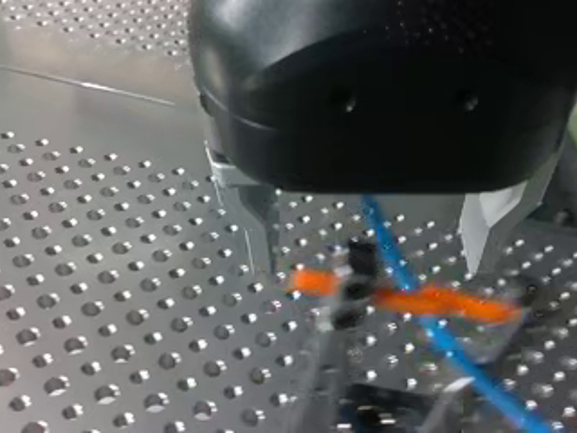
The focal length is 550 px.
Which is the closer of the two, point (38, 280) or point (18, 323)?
point (18, 323)

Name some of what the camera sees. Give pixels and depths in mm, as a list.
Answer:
- orange-tabbed fork clip (431, 300): 79 mm

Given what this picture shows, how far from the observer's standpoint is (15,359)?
0.773ft

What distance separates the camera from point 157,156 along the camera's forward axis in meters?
0.349

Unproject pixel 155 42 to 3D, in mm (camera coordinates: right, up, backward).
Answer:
(-105, 139, -453)

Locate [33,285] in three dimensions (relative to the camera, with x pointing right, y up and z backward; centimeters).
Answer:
(-12.0, -3.3, -26.9)

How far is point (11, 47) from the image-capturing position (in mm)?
411

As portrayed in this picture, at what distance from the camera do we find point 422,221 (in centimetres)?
34.6

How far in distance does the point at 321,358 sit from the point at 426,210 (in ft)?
0.923

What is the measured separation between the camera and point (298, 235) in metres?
0.317

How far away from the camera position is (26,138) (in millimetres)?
341

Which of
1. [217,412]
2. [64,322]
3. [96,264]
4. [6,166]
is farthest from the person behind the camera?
[6,166]

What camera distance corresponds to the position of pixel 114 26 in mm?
461

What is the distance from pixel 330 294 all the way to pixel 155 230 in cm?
23.7

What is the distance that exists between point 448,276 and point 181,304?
0.493 ft

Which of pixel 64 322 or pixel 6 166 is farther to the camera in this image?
pixel 6 166

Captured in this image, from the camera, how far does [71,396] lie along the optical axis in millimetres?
228

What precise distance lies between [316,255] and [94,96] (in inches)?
7.61
